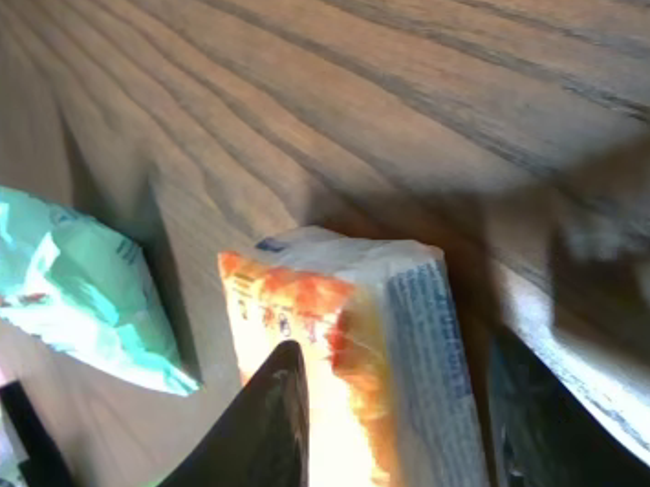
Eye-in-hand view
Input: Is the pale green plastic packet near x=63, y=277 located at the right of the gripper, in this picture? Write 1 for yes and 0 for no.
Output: 0
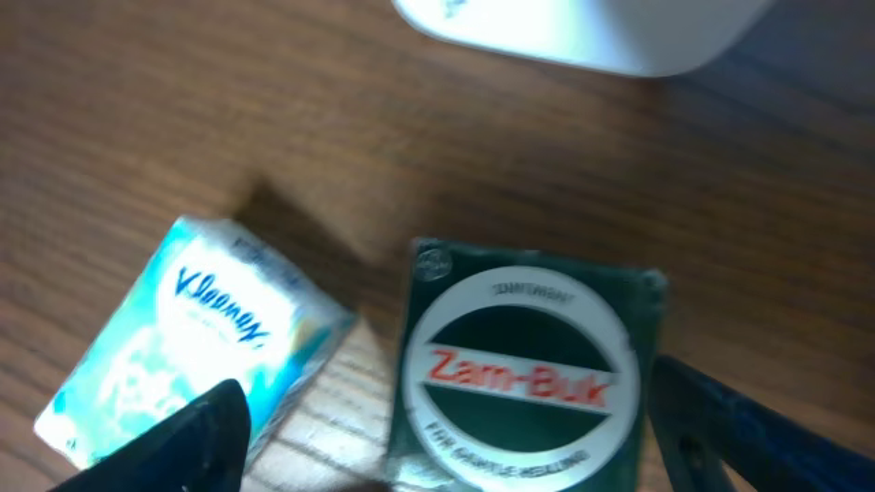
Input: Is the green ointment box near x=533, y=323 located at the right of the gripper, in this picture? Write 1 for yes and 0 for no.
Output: 1
